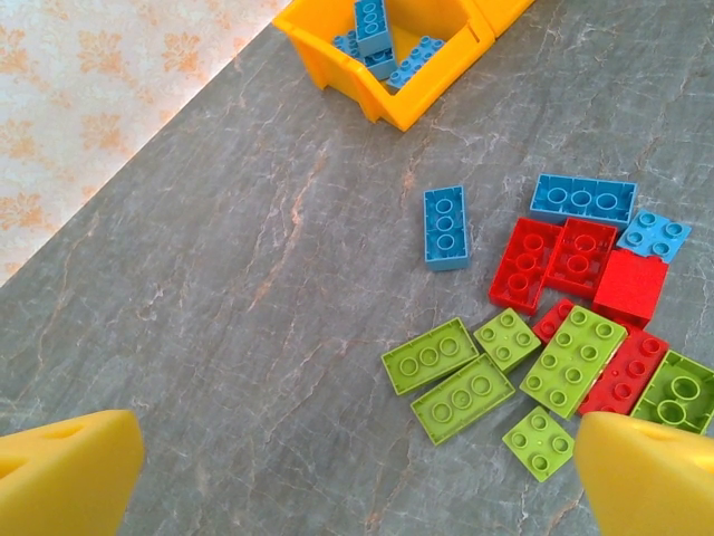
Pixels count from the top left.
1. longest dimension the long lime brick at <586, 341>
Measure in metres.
0.063m
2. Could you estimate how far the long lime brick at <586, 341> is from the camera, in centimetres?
26.1cm
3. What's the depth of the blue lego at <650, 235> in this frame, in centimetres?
28.5cm
